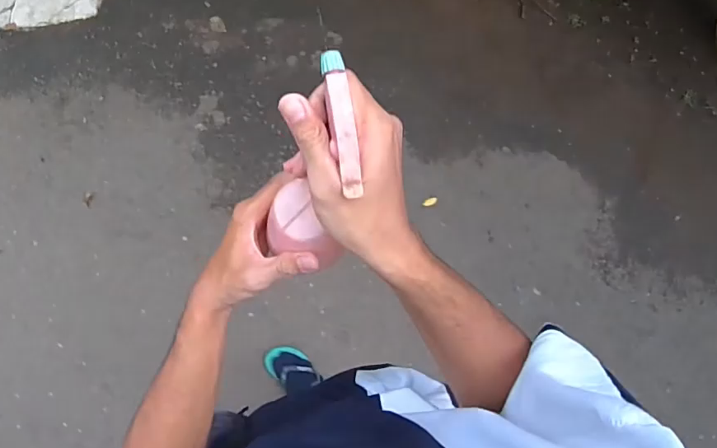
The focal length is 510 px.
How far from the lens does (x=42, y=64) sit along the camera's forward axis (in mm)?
1826

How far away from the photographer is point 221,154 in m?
1.831

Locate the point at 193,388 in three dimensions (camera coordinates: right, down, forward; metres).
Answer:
(-0.152, 0.164, 0.459)

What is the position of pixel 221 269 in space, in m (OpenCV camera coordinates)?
(-0.127, 0.044, 0.461)

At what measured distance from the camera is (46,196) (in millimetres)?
1666

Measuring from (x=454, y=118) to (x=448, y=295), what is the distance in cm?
166.0

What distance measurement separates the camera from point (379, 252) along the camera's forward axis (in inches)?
14.15

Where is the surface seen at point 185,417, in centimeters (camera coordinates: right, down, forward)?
(-15.6, 19.3, 44.9)

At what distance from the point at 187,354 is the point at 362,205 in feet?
0.799

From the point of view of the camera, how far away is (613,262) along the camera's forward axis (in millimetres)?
1851

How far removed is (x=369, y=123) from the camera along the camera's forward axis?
0.338 m

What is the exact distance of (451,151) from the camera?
1.909 metres

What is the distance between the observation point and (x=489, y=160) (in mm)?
1932

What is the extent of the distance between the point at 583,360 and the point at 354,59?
182.6cm

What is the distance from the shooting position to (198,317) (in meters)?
0.462
